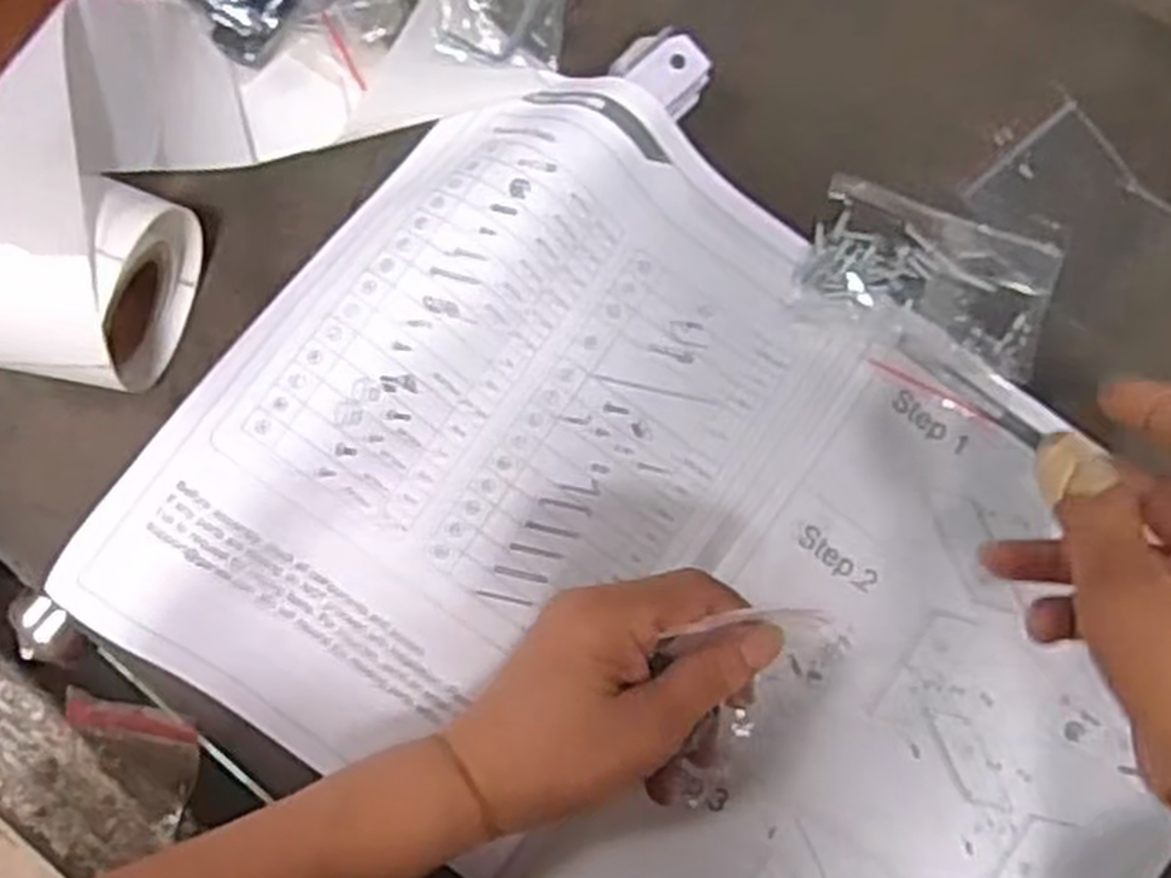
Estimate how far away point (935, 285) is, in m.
0.409
